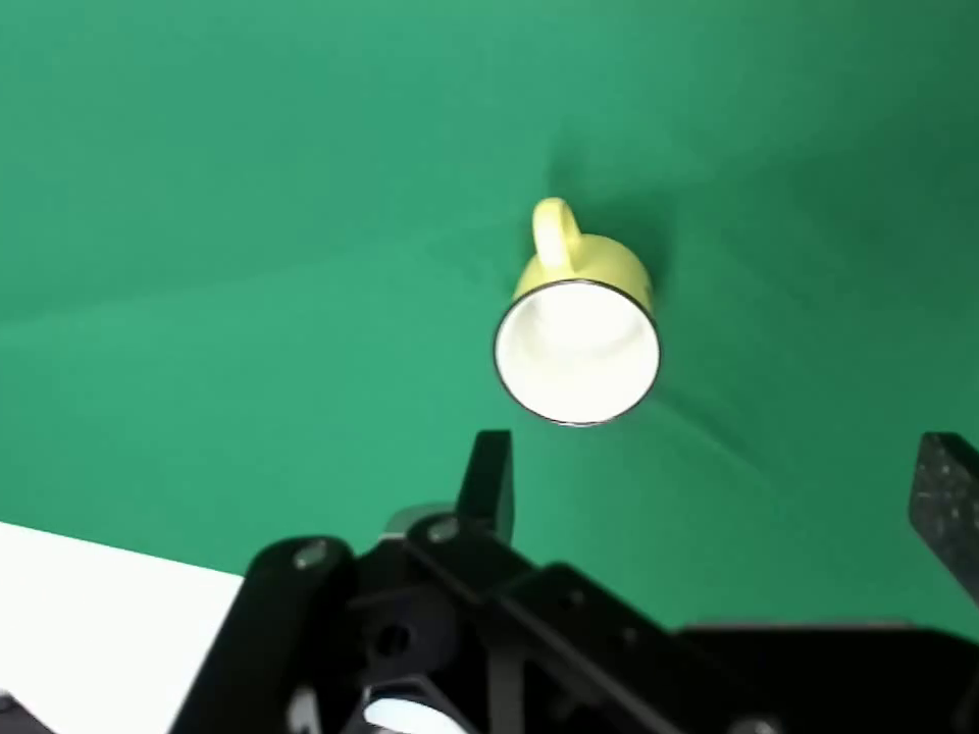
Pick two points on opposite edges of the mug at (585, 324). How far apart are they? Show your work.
True size: about 11.8 cm
Edge pixels: (555, 423), (611, 239)
Size in pixels = sqrt((611 - 555)^2 + (423 - 239)^2) = 192 px
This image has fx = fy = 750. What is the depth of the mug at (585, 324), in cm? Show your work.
Depth = focal length * true size / size in pixels = 750 * 11.8 / 192 = 46.1 cm
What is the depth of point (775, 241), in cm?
46.7
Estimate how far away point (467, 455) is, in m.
0.577
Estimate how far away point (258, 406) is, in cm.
56.5
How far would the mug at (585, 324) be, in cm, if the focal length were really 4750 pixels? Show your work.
Depth = focal length * true size / size in pixels = 4750 * 11.8 / 192 = 291.9 cm
